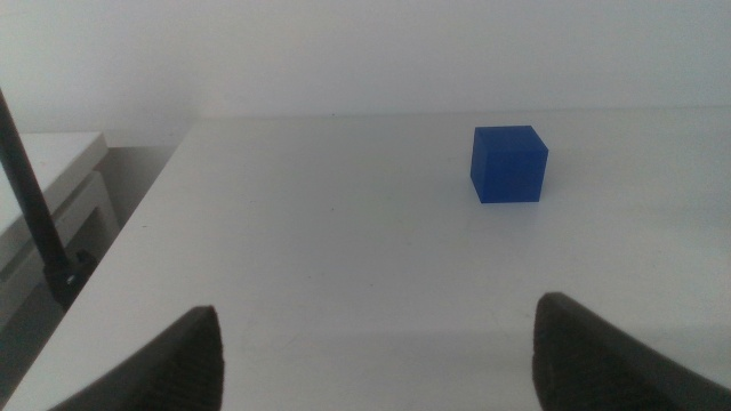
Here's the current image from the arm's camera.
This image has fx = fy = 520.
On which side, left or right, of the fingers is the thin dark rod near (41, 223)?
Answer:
Left.
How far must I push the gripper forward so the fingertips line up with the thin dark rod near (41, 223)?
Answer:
Approximately 0.314m.
